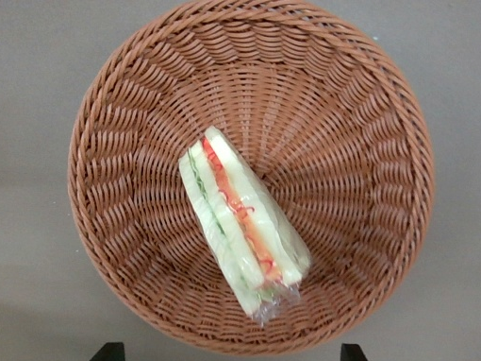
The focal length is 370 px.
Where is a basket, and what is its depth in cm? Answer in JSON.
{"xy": [318, 109], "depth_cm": 31.1}
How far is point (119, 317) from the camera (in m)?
0.398
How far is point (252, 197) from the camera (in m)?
0.262
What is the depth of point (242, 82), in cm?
30.7
